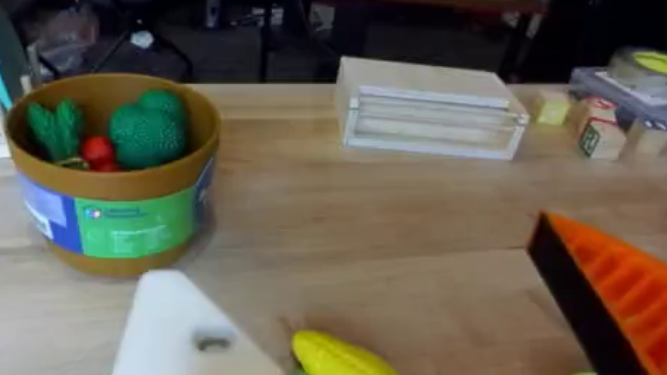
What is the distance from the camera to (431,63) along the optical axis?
10.188ft

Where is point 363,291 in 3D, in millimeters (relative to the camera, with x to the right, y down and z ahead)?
(22, 77, 396)

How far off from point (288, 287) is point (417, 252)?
118mm

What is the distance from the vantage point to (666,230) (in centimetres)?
53.2

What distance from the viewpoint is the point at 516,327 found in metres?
0.393

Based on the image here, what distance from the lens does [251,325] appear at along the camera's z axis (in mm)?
352

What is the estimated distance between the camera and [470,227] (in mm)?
483

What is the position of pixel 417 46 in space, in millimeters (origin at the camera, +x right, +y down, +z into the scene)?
(499, -843, 3300)

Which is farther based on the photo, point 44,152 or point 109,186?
point 44,152

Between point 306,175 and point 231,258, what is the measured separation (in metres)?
0.136

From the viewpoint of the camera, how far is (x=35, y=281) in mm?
349

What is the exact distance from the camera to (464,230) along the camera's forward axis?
47.9 cm

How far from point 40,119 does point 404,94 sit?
35.7cm

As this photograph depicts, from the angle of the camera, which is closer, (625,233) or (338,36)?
(625,233)

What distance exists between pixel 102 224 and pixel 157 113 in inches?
3.56

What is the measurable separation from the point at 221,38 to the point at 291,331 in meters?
2.952

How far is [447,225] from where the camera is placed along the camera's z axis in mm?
479

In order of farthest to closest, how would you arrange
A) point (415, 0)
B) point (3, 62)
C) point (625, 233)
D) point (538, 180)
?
point (415, 0), point (538, 180), point (625, 233), point (3, 62)

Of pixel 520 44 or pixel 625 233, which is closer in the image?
pixel 625 233

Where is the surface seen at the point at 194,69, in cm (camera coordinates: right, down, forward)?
(-70.8, -59.8, 269.3)

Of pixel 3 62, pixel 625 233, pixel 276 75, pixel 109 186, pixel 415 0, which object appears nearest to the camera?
pixel 109 186

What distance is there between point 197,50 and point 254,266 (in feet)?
8.951

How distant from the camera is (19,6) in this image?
1.859 meters
